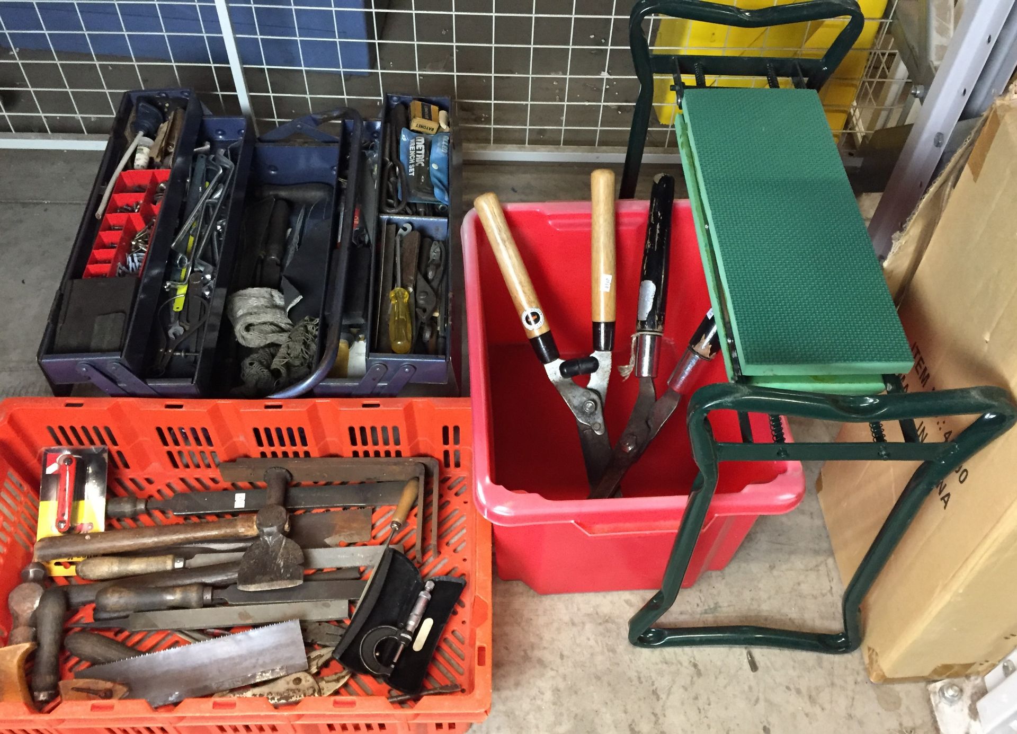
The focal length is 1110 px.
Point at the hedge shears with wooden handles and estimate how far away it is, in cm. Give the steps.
Pixel: (540, 326)
Opposite edges: (592, 173), (595, 485)
Size in pixels = sqrt((595 - 592)^2 + (485 - 173)^2) = 312 px
Real size: about 39.8 cm
Depth = focal length * real size / size in pixels = 1110 * 39.8 / 312 = 141.6 cm
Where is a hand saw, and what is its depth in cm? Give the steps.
Pixel: (210, 665)
Opposite edges: (83, 677), (303, 646)
Size in pixels = sqrt((303 - 83)^2 + (677 - 646)^2) = 222 px
Real size: about 26.5 cm
Depth = focal length * real size / size in pixels = 1110 * 26.5 / 222 = 132.5 cm
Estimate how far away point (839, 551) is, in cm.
150.8
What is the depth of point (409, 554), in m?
1.46
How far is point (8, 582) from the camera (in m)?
1.40
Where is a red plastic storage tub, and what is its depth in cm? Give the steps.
Pixel: (548, 433)
Opposite edges: (533, 204), (643, 589)
Size in pixels = sqrt((643 - 533)^2 + (589 - 204)^2) = 400 px
Real size: about 54.5 cm
Depth = focal length * real size / size in pixels = 1110 * 54.5 / 400 = 151.2 cm
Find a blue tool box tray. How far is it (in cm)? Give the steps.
Pixel: (153, 270)
Opposite edges: (105, 392), (190, 90)
Size in pixels = sqrt((190 - 105)^2 + (392 - 90)^2) = 314 px
Real size: about 42.7 cm
Depth = focal length * real size / size in pixels = 1110 * 42.7 / 314 = 150.9 cm
